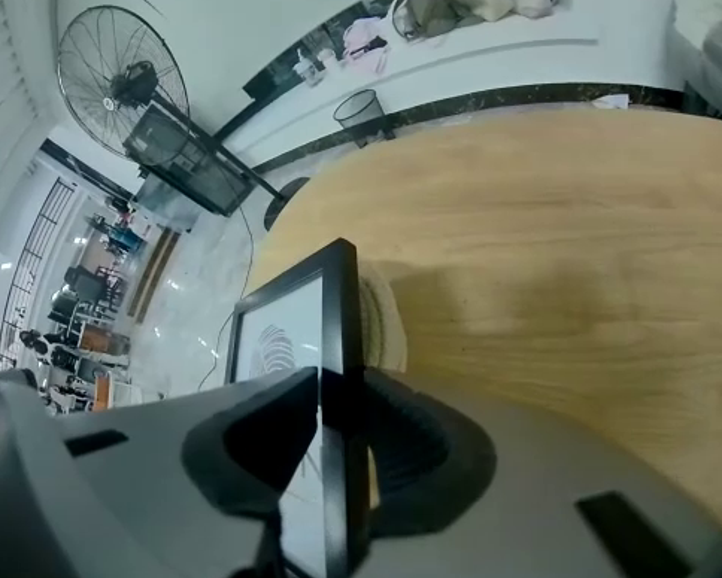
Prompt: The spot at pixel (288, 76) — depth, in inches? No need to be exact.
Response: Approximately 38 in.

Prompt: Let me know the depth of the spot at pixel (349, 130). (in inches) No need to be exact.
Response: Maybe 38 in.

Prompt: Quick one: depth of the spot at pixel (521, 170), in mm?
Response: Depth: 212 mm.

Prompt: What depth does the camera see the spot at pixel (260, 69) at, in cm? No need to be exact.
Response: Estimated at 87 cm.

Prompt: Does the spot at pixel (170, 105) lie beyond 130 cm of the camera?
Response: No

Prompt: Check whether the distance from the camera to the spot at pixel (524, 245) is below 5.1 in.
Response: No

